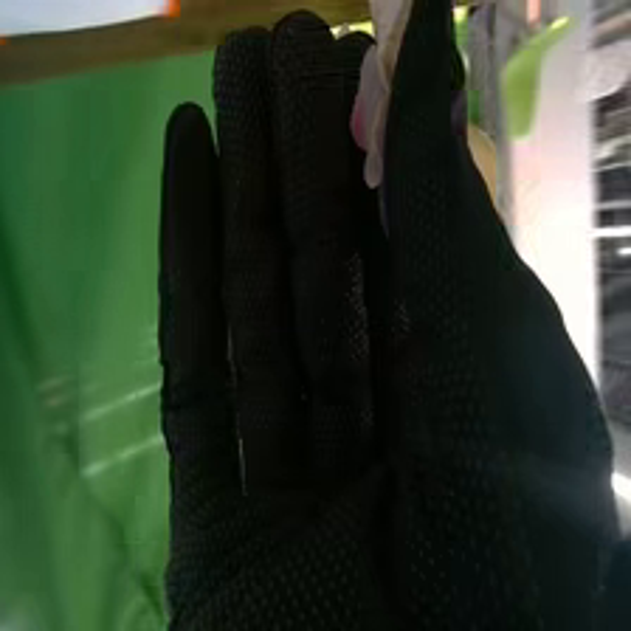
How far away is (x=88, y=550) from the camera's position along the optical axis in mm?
1045

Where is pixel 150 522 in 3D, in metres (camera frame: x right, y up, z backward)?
(-0.593, -0.416, -1.117)

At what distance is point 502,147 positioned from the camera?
2316 mm

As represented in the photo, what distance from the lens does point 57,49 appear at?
27.0 cm

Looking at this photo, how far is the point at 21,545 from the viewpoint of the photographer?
3.168 ft

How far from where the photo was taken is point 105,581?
1072 mm

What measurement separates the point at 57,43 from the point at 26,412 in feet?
3.31

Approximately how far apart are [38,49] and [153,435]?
0.97 m

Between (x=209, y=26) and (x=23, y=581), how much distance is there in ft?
3.96

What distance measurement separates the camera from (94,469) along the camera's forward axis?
3.407 ft

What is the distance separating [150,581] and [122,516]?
17.3cm

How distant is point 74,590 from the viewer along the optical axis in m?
1.03

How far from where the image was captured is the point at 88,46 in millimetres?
279

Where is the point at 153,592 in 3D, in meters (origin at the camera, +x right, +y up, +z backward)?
(-0.597, -0.570, -1.143)

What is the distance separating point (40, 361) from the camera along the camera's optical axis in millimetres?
966

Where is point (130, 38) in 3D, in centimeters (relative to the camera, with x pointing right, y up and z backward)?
(-17.1, 14.2, -28.8)

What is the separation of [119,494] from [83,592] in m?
0.20

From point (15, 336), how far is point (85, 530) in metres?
0.40
